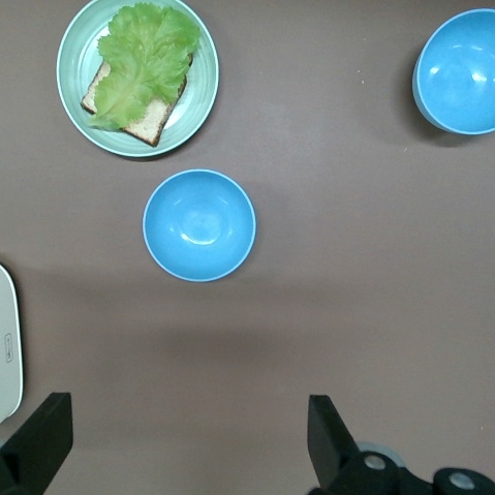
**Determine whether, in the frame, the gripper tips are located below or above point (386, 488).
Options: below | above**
above

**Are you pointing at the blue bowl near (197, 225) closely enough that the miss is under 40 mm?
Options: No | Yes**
No

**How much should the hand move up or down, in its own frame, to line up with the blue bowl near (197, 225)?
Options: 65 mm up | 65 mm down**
65 mm up

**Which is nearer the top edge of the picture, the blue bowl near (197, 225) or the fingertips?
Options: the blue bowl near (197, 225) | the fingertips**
the blue bowl near (197, 225)

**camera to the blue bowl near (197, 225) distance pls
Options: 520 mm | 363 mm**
520 mm

